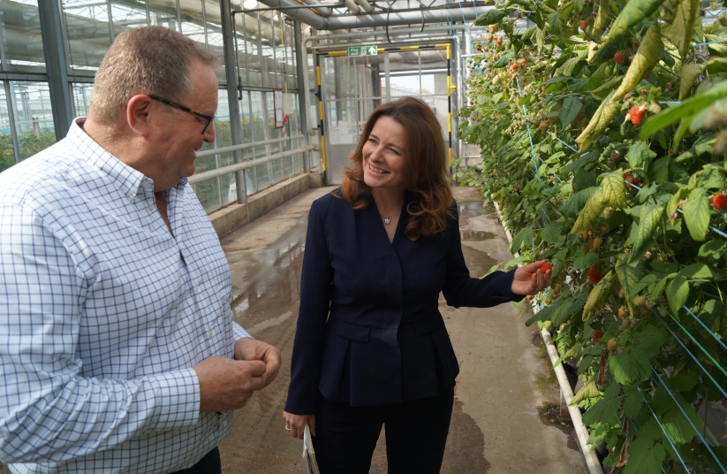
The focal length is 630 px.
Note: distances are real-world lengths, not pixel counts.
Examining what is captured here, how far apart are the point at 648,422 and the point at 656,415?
69 mm

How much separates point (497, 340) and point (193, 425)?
3554 mm

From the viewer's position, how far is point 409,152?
202cm

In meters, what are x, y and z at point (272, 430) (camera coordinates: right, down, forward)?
(-0.51, 1.09, 3.58)

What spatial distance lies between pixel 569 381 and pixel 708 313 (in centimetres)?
249

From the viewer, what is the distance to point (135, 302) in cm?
136

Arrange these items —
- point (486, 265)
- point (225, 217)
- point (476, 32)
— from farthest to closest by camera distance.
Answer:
point (476, 32), point (225, 217), point (486, 265)

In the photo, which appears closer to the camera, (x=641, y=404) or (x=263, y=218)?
(x=641, y=404)

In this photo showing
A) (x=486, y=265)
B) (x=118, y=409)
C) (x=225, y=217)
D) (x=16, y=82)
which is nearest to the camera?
(x=118, y=409)

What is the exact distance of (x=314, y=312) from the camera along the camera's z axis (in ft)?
6.66

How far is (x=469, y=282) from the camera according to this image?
86.3 inches

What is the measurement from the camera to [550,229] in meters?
2.17

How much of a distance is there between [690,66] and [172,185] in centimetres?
121

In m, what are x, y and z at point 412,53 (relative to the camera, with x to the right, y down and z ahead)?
(1.12, -4.22, 14.58)

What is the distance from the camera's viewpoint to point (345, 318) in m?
2.01

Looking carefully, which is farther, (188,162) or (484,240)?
(484,240)

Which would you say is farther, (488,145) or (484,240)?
(484,240)

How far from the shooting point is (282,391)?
4.03m

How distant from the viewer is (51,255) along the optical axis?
1225mm

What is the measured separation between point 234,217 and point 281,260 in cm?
217

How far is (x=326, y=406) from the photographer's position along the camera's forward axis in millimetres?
2032

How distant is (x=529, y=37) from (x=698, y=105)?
6.00 ft

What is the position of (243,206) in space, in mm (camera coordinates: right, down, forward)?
(-1845, -468, 9726)
